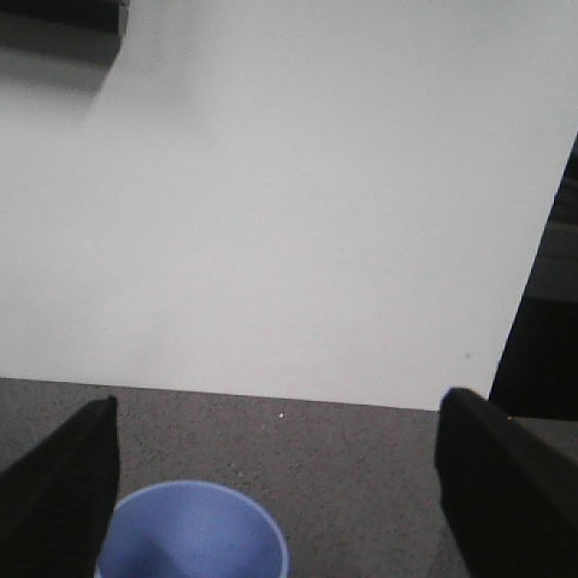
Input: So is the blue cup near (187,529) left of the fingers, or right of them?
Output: left
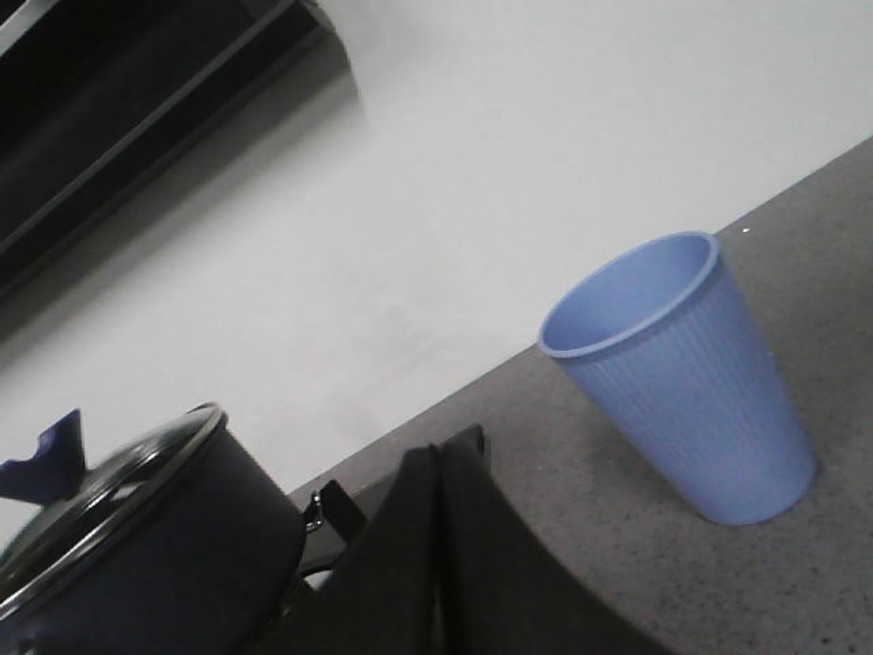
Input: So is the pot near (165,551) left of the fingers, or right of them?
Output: left
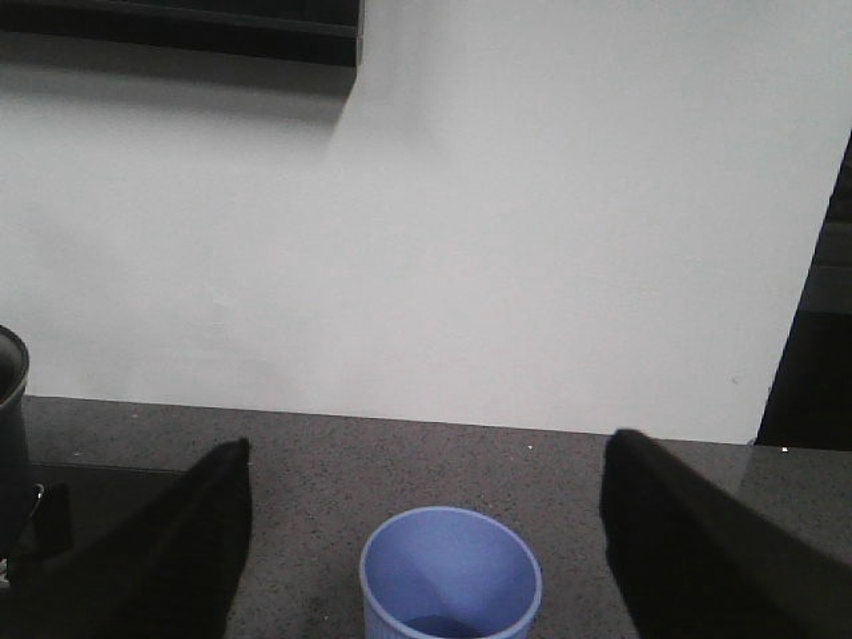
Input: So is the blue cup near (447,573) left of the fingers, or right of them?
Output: right
